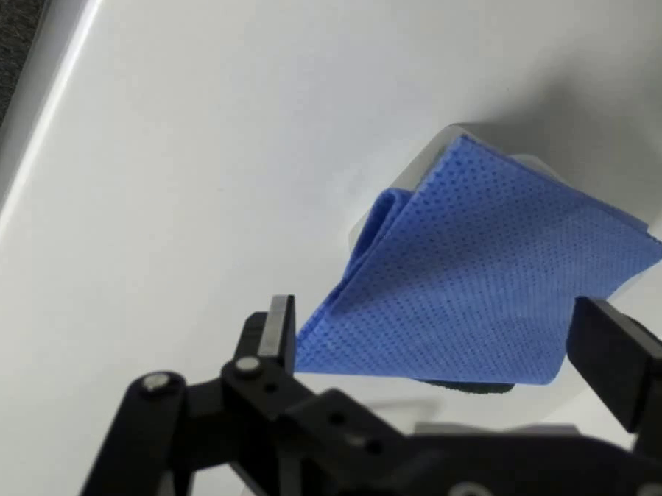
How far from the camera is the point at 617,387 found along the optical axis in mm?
139

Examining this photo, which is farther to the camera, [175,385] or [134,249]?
[134,249]

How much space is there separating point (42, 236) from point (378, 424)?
20.9cm

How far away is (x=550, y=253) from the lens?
21.8 centimetres

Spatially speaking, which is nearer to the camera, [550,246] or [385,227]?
[385,227]

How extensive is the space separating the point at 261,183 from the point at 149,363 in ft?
0.46

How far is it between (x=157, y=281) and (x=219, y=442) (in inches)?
7.22

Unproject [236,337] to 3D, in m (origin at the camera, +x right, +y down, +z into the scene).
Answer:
(-0.058, 0.054, 0.327)

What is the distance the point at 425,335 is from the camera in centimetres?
22.3

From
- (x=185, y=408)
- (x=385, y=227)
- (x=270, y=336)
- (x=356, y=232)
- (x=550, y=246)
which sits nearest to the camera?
(x=185, y=408)

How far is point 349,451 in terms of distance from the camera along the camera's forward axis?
0.08m

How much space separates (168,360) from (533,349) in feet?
0.68

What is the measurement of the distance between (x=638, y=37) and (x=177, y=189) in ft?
0.78

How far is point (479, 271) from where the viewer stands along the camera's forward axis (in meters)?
0.21

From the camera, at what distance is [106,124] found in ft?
0.72

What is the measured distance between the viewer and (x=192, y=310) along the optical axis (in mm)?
302

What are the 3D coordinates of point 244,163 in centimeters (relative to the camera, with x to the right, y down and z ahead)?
(-4.0, -3.9, 24.9)

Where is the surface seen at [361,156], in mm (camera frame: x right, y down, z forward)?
(15, -45, 265)

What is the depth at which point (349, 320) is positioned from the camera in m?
0.20

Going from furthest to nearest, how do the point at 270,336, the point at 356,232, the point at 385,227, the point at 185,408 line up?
the point at 356,232
the point at 385,227
the point at 270,336
the point at 185,408

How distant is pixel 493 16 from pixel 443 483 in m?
0.22

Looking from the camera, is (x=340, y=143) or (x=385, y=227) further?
(x=340, y=143)

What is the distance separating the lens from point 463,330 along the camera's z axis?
0.23m
